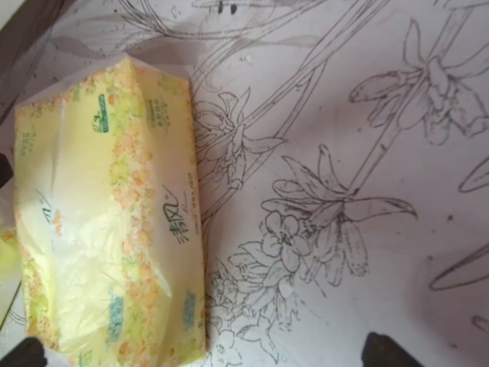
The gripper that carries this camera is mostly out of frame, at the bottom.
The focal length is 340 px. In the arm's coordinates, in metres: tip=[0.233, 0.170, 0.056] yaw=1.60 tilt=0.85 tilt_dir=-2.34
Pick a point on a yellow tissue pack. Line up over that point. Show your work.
Yellow tissue pack: pixel (107, 190)
Where the gripper would land: (283, 313)
Error right in the picture ≈ -0.054 m
Error up in the picture ≈ 0.045 m
Picture right, in the arm's axes = (cos(yaw), sin(yaw)) = (cos(1.60), sin(1.60)) = (-0.029, 1.000)
Picture up, in the arm's axes = (-sin(yaw), cos(yaw)) = (-1.000, -0.029)
Move = error right · picture right + error up · picture up = -0.054 · (-0.029, 1.000) + 0.045 · (-1.000, -0.029) = (-0.043, -0.055) m
New position = tip + move = (0.233, 0.170) + (-0.043, -0.055) = (0.190, 0.115) m
Distance to move = √((-0.043)² + (-0.055)²) = 0.070 m
Lined up before the move (within 0.02 m)? 0.070 ≥ 0.02, so no
